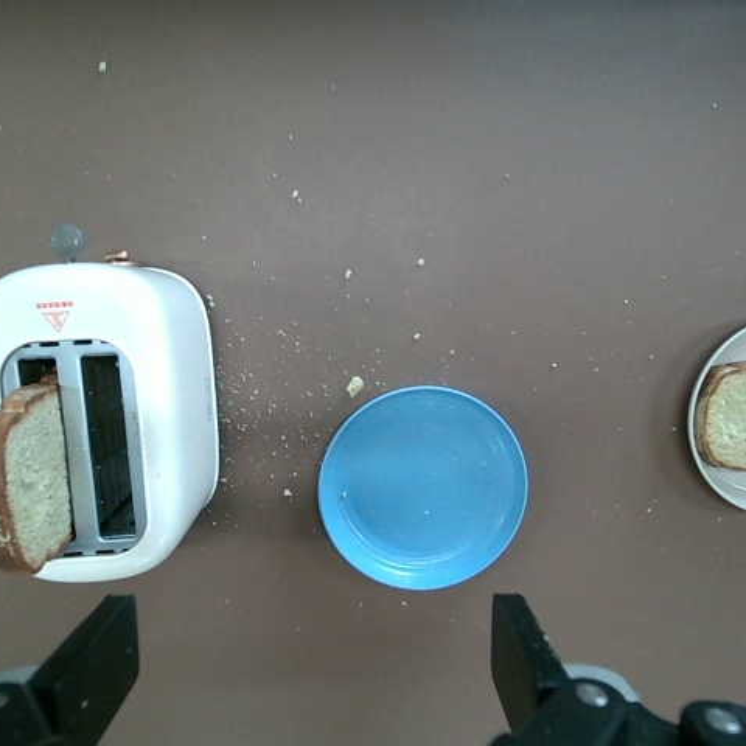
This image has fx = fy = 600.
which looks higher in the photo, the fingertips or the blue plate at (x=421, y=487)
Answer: the blue plate at (x=421, y=487)
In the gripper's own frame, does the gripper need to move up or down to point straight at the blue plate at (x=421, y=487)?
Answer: down
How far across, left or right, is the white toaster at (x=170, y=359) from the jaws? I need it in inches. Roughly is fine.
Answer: left by 5
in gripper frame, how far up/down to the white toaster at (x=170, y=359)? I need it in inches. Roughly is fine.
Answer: up by 2
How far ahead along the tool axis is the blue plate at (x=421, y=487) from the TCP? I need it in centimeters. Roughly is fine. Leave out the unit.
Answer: 41
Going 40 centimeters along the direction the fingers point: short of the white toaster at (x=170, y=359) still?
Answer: nope
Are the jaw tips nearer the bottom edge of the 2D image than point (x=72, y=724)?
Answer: nope
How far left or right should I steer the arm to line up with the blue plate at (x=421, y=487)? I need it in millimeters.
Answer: right by 74
